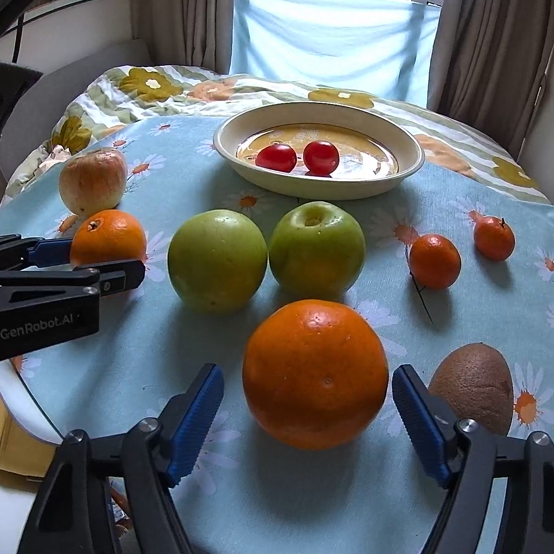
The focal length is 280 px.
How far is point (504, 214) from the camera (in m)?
0.238
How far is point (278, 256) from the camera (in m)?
0.136
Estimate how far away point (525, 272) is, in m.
0.191
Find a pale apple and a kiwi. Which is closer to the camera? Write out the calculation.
Pale apple: at (316, 251), depth ~ 12.7 cm
Kiwi: at (471, 379), depth ~ 10.4 cm
Comparison: 10.4 < 12.7
Answer: kiwi
